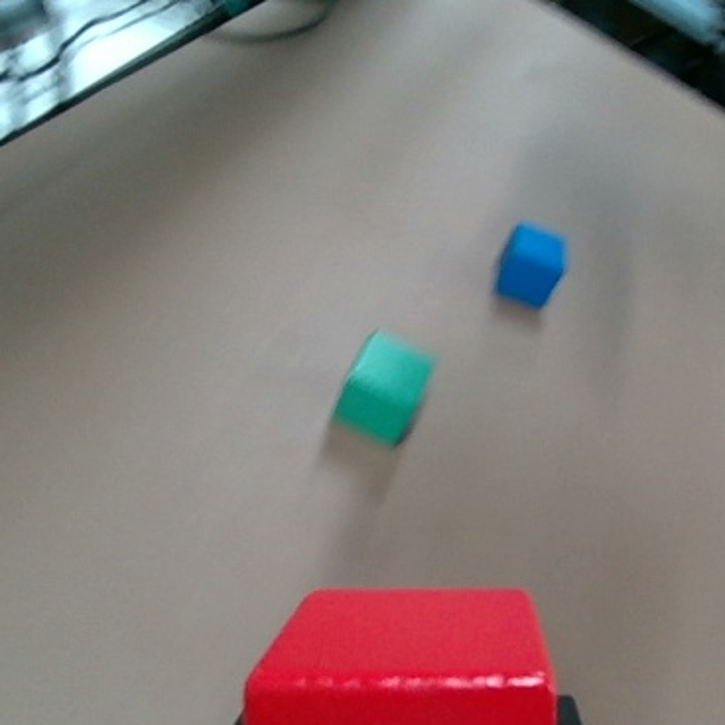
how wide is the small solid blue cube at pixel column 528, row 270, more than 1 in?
Yes.
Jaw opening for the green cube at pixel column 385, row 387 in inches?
2.0
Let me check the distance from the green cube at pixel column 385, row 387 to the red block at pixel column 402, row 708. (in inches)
15.7
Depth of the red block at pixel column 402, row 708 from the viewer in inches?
4.9
